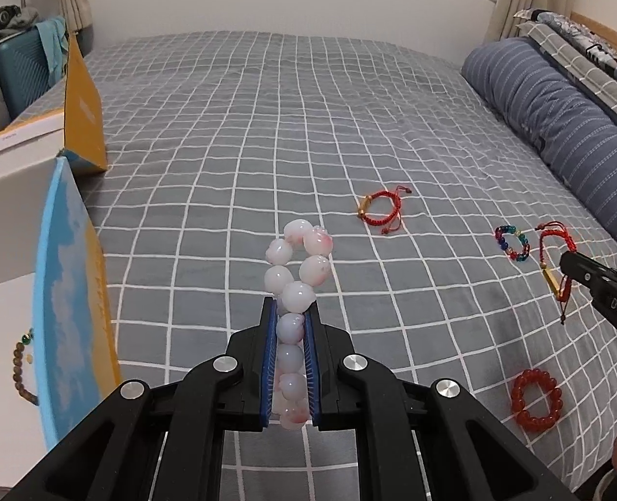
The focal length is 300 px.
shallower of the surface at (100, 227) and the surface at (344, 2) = The surface at (100, 227)
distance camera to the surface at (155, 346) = 207 millimetres
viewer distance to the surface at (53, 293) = 114 millimetres
